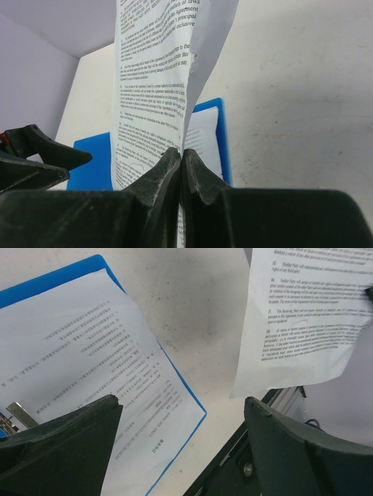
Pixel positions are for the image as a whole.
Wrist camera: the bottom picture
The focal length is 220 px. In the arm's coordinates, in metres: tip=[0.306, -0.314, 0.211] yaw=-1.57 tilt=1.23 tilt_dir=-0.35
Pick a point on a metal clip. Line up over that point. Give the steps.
Metal clip: pixel (22, 414)
Spot straight below the gripper: (83, 409)
Offset right in the picture ~ -0.064 m
Offset up in the picture ~ -0.009 m
Picture right, in the arm's axes = (cos(yaw), sin(yaw)) = (cos(-1.57), sin(-1.57)) = (0.001, -1.000)
Picture up, in the arm's axes = (-sin(yaw), cos(yaw)) = (1.000, 0.001)
Move = offset right * picture right + offset up * picture up = -0.064 * (0.001, -1.000) + (-0.009) * (1.000, 0.001) = (-0.009, 0.064) m
Goal = tip + move = (0.306, -0.314) + (-0.009, 0.064) = (0.297, -0.250) m
Length of the move = sqrt((-0.009)**2 + 0.064**2) = 0.065 m
Lined up before the move (within 0.02 m)? 0.065 >= 0.02, so no
